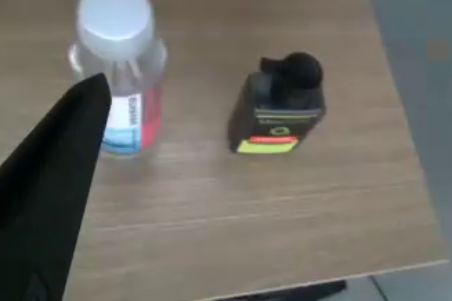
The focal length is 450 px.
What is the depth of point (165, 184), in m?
0.41
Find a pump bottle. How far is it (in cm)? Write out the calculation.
Position in the image: (279, 111)
Edges: (237, 103), (325, 103)
Span in the image = 325 - 237 = 88 px
True span ≈ 7.6 cm
Distance = focal length * true span / span in the image = 450 * 7.6 / 88 = 38.9 cm
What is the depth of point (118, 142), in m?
0.36
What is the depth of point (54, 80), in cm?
42.5
